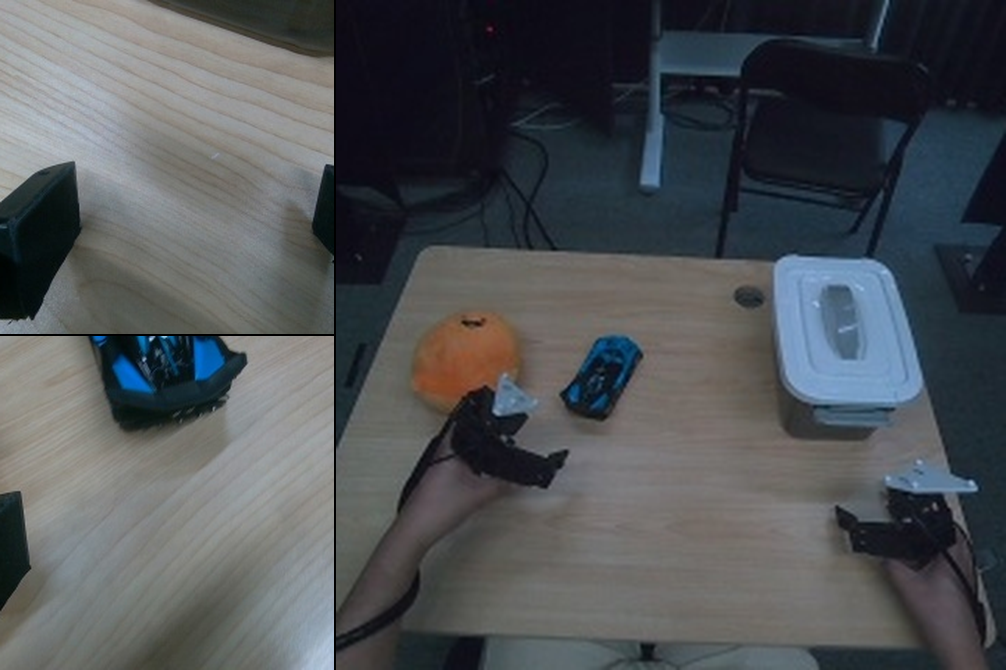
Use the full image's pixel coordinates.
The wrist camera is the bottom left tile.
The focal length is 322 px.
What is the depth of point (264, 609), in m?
0.135
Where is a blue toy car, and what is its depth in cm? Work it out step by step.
Location: (161, 366)
Endpoints: (101, 373), (239, 373)
Size in the image = 239 - 101 = 138 px
Physical size ≈ 6.7 cm
Depth = focal length × physical size / size in the image = 322 × 6.7 / 138 = 15.6 cm
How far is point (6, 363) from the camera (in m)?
0.205
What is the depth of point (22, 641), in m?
0.136
